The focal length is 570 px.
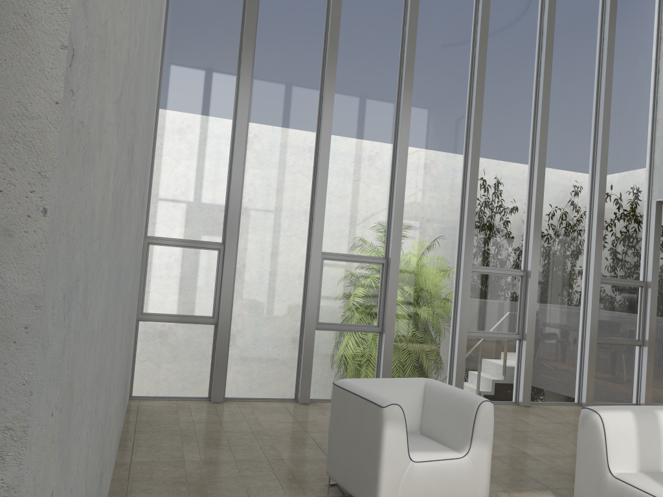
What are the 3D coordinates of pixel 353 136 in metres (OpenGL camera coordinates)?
(0.24, 1.25, -6.42)

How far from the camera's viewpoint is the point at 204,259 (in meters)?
5.93

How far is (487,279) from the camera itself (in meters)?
6.88

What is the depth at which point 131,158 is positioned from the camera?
2677 mm

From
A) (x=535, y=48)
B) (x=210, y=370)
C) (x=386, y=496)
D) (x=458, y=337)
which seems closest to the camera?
(x=386, y=496)

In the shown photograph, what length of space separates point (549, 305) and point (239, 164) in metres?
4.16

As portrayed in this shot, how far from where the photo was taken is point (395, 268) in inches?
253

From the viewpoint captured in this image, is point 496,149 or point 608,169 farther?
point 608,169

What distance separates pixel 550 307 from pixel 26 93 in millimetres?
7084

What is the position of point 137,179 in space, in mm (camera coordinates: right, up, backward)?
(-1146, 408, -3394)

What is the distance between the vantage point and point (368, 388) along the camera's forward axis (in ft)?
11.7

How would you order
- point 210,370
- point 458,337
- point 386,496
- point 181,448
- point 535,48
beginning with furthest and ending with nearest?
point 535,48 → point 458,337 → point 210,370 → point 181,448 → point 386,496

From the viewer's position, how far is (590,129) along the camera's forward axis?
24.1 ft

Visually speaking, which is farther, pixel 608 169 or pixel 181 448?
pixel 608 169

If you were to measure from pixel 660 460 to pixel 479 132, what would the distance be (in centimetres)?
422

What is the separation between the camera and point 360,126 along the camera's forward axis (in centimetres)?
645

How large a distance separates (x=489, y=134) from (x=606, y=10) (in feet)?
7.87

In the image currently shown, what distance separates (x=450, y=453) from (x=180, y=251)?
3505 mm

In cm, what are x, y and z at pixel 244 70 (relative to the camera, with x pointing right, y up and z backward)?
(-91, 185, -597)

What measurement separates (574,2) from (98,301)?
7519mm

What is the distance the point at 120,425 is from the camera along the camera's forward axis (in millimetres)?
4304

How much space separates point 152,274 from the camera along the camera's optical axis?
19.0 ft

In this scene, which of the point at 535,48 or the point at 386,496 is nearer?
the point at 386,496
